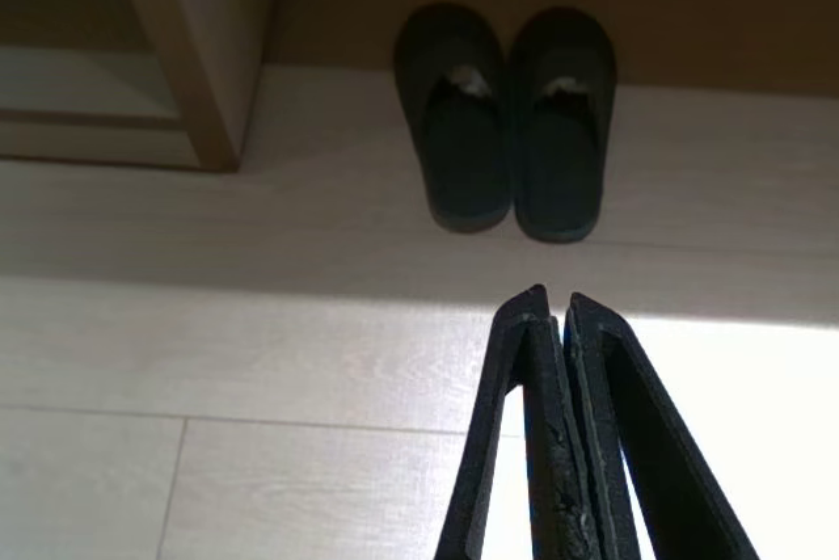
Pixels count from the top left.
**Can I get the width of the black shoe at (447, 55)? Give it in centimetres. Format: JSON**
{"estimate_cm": 9.2}

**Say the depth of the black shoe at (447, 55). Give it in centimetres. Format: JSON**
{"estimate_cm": 82.2}

